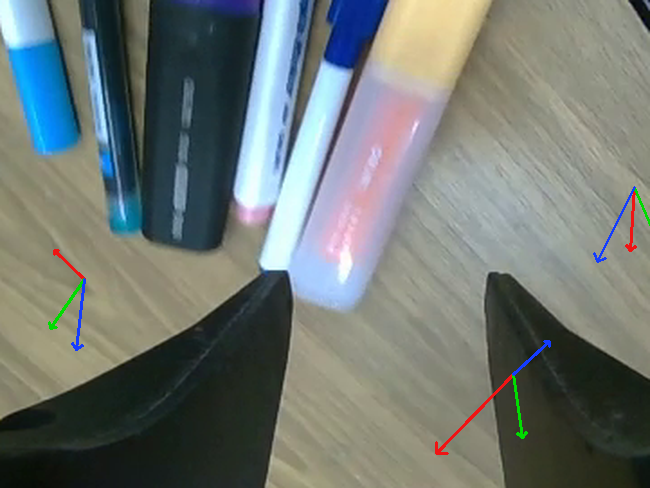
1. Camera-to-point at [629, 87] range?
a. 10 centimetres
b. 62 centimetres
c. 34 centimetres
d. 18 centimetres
d.
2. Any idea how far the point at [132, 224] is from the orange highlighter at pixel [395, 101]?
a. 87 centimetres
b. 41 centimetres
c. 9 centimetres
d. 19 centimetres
c.
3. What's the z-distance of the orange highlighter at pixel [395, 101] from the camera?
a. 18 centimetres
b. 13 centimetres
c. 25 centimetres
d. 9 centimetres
a.
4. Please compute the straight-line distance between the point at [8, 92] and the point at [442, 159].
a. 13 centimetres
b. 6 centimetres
a.
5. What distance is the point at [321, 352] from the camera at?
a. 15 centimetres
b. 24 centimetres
b.
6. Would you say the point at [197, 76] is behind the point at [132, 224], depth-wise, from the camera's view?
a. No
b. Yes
a.
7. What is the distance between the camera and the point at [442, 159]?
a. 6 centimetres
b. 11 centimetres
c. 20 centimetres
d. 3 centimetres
c.
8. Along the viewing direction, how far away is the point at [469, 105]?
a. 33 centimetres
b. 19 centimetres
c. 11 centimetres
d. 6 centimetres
b.
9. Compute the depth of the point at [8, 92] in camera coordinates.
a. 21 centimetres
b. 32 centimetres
a.
